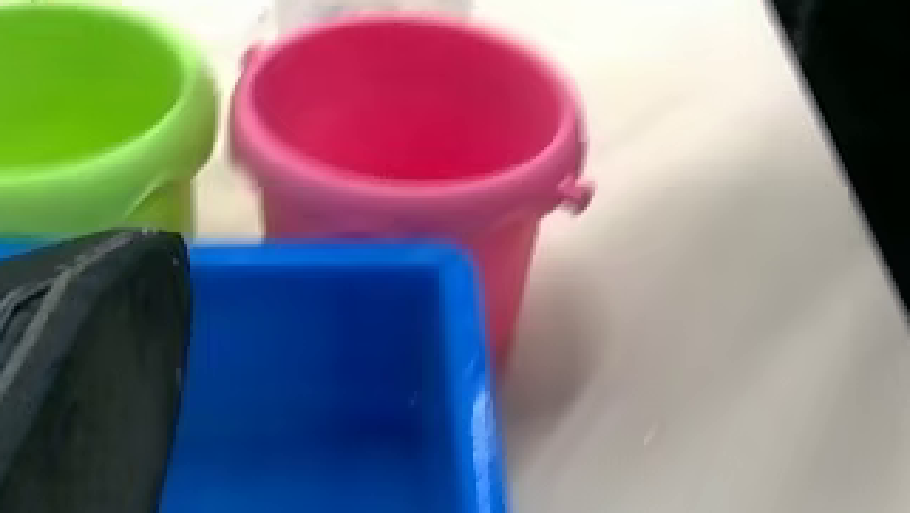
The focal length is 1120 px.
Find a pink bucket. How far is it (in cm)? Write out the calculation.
Position in the image: (381, 126)
Opposite edges: (249, 65), (543, 217)
Size in the image = √((543 - 249)² + (217 - 65)²) = 331 px
Actual size ≈ 10.6 cm
Distance from the camera = focal length · actual size / size in the image = 1120 · 10.6 / 331 = 35.9 cm
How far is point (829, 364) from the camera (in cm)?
40.8
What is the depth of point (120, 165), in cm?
32.4
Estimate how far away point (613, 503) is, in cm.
34.8
